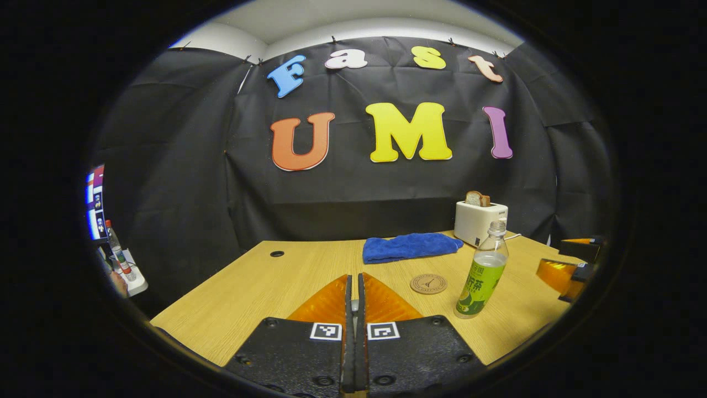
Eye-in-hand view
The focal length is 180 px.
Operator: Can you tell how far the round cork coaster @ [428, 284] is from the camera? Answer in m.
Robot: 0.341 meters
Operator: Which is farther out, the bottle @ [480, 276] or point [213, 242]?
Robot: Point [213, 242]
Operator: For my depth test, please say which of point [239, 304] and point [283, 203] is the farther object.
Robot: Point [283, 203]
